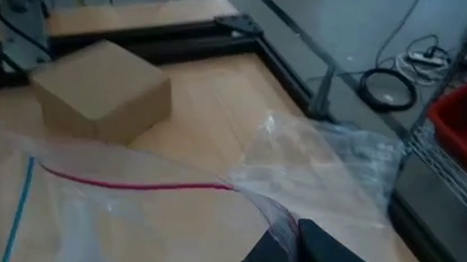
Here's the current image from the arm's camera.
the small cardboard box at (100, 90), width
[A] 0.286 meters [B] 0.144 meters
B
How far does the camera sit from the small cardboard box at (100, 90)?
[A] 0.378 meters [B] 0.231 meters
A
